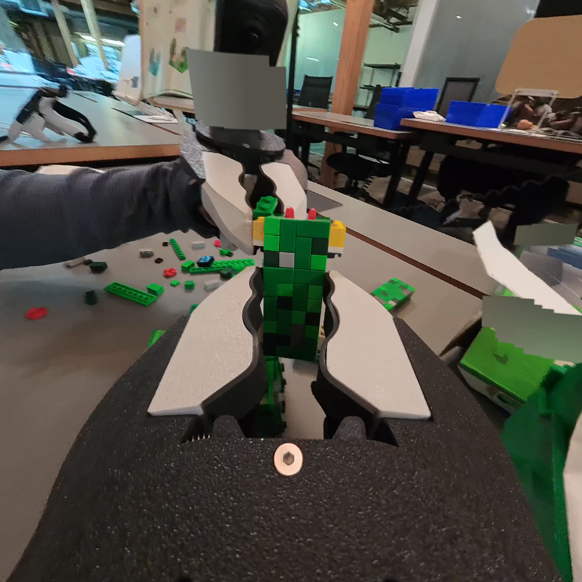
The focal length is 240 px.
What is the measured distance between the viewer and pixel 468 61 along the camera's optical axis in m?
2.718

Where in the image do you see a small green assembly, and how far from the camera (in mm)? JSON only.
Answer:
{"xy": [392, 291], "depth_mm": 314}

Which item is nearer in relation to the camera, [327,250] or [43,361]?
[327,250]

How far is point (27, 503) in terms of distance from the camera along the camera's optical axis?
0.485 ft

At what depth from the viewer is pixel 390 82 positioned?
12.090ft

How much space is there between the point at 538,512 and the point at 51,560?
0.152 meters

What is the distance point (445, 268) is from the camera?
0.399 meters

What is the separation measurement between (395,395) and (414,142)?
2.050 m

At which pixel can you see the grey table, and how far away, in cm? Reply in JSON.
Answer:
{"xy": [63, 346], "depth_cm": 23.2}

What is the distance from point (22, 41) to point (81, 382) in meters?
7.336

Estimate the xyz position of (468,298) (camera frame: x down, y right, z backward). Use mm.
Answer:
(11, 249, -342)

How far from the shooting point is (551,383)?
0.427 feet

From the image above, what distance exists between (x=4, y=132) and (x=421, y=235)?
1.044 m

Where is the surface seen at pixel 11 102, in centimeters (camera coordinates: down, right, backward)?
(-92.1, -136.6, -119.4)

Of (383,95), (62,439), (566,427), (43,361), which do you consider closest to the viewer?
(566,427)

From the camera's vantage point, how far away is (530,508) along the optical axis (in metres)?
0.100

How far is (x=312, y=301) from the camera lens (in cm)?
12.7

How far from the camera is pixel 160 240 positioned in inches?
15.66

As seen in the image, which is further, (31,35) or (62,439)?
(31,35)
